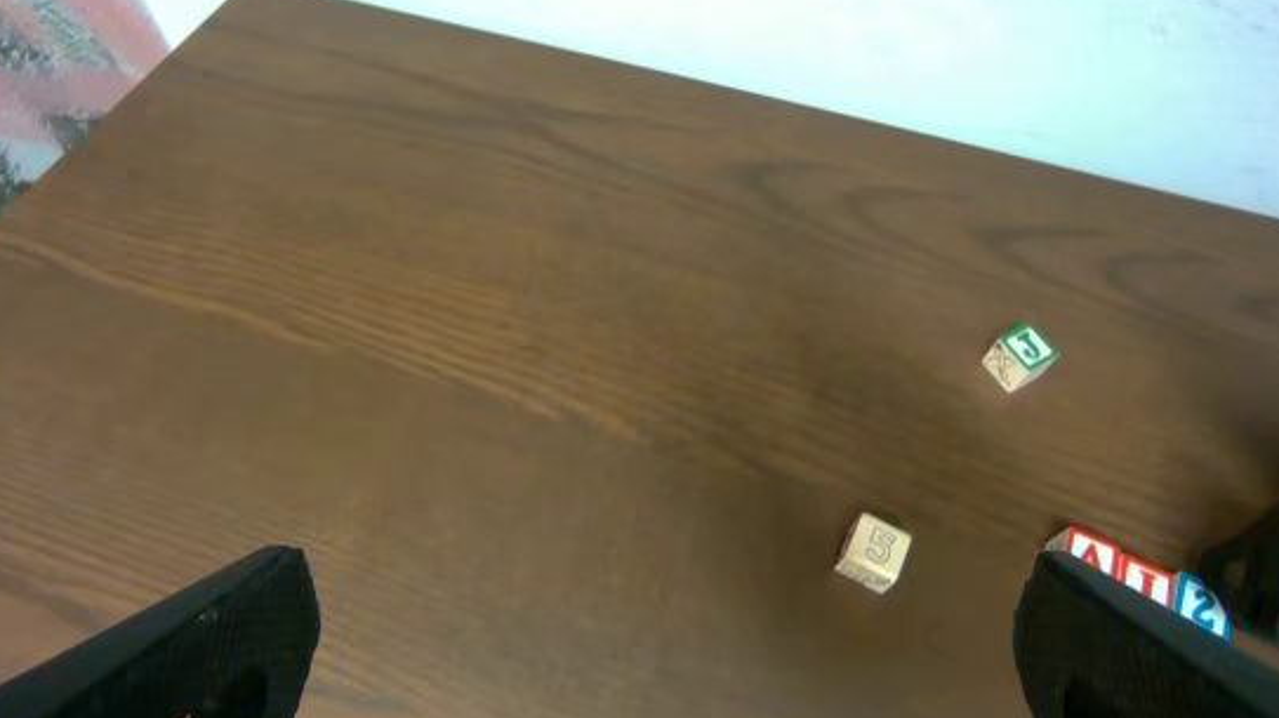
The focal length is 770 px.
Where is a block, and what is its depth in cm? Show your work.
Pixel: (877, 542)
Edges: (847, 539), (902, 567)
Size in pixels = sqrt((902 - 847)^2 + (567 - 539)^2) = 62 px
Physical size: about 3.3 cm
Depth = focal length * physical size / size in pixels = 770 * 3.3 / 62 = 41.0 cm
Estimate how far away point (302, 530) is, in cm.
44.5
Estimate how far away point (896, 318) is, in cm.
55.0
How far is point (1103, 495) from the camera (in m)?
0.482
